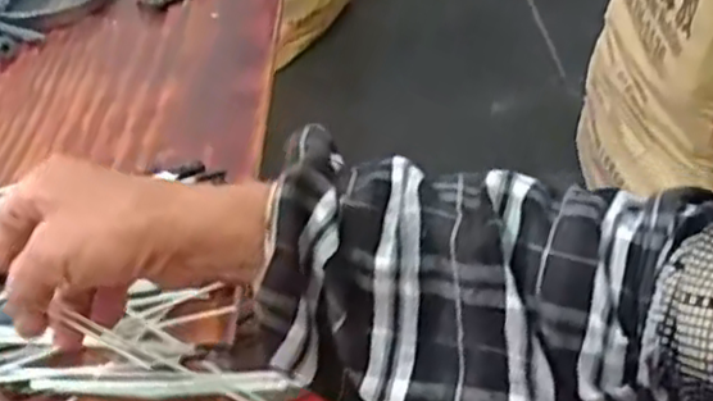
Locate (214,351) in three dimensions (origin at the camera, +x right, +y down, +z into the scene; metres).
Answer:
(-0.081, 0.087, 0.495)

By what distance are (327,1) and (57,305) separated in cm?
207.5

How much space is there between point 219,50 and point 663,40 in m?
0.830

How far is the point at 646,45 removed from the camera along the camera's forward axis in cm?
143.4

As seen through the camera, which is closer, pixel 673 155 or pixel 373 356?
pixel 373 356

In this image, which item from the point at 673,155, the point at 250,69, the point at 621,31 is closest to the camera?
the point at 250,69

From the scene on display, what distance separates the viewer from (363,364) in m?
0.376

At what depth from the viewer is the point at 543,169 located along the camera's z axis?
2.278 m

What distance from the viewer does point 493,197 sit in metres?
0.369

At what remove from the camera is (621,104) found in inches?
60.86

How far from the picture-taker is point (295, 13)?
239.7 centimetres

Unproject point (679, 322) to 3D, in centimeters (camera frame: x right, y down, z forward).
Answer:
(12.0, 4.5, 31.6)

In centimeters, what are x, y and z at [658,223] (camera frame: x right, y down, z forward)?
(12.3, 0.9, 34.7)

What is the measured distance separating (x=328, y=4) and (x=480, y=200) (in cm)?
213.2

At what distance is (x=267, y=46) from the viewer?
0.816 meters

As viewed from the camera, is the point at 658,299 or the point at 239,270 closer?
the point at 658,299

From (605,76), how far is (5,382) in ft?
4.555

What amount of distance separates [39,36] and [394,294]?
64.0 cm

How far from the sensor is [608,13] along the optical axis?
1.658 metres

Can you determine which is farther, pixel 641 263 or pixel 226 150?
pixel 226 150

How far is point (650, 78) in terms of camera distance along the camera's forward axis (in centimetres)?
142.4

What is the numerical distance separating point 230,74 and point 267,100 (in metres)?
0.052

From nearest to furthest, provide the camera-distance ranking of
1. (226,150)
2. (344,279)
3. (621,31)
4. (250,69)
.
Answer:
(344,279) < (226,150) < (250,69) < (621,31)
